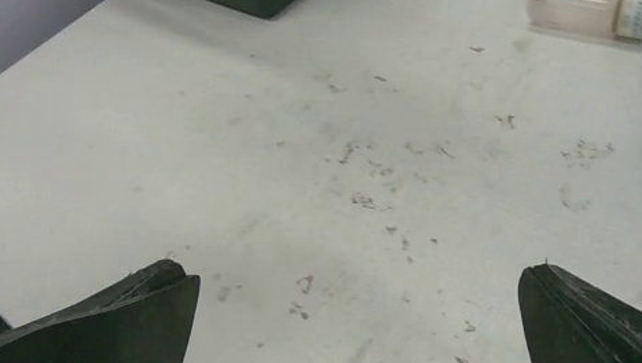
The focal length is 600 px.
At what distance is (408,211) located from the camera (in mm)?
436

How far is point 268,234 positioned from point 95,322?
352 millimetres

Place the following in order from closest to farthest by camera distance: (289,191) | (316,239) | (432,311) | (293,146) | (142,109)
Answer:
(432,311) → (316,239) → (289,191) → (293,146) → (142,109)

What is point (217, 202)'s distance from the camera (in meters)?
0.485

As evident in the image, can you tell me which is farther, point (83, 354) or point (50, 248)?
point (50, 248)

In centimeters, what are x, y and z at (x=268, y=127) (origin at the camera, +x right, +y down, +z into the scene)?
(-4.5, -4.7, 53.0)

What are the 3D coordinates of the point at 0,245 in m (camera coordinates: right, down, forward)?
(-0.263, 0.053, 0.510)

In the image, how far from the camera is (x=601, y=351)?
96mm

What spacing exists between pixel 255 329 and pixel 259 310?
1.4 cm

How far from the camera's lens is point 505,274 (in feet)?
1.259

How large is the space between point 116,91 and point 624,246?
19.16 inches

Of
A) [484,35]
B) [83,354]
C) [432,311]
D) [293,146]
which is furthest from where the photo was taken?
[484,35]

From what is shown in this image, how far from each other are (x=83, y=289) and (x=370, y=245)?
0.219 metres

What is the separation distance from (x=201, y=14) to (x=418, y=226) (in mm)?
385

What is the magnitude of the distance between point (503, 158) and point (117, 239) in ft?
1.013

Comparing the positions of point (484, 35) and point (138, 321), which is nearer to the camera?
point (138, 321)

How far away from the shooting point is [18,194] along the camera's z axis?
546 millimetres

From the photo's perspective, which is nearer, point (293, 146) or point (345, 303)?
point (345, 303)

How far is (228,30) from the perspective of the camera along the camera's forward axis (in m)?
0.640

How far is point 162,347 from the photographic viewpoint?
0.423ft

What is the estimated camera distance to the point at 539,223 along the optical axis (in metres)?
0.403

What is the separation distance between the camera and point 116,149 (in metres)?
0.556

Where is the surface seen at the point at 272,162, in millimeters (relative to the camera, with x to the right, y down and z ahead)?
(-39, -15, 500)
